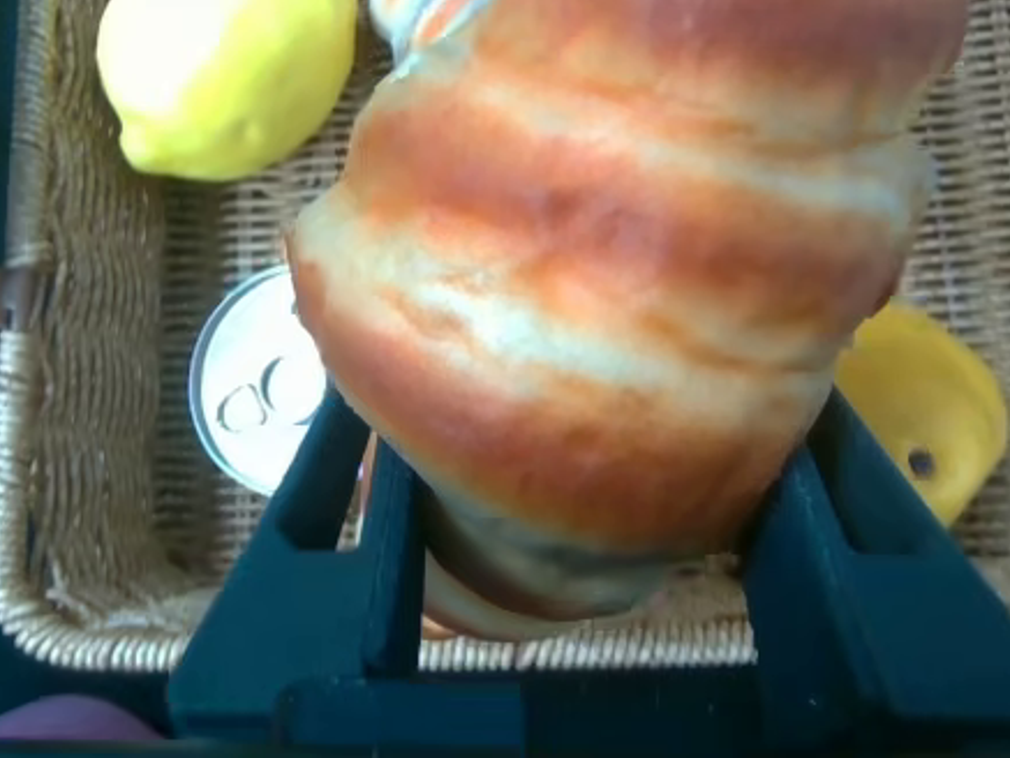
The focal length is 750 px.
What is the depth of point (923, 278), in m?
0.24
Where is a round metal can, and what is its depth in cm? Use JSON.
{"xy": [255, 389], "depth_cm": 21.3}
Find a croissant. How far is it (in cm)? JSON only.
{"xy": [599, 248], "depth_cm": 6.9}
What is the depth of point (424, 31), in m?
0.23
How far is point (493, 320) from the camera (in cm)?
7.1
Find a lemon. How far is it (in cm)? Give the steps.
Location: (229, 15)
Edge pixels: (98, 53), (352, 53)
Size in the image = 352 - 98 = 254 px
Physical size: about 7.3 cm
Distance from the camera = focal length * physical size / size in the image = 750 * 7.3 / 254 = 21.6 cm
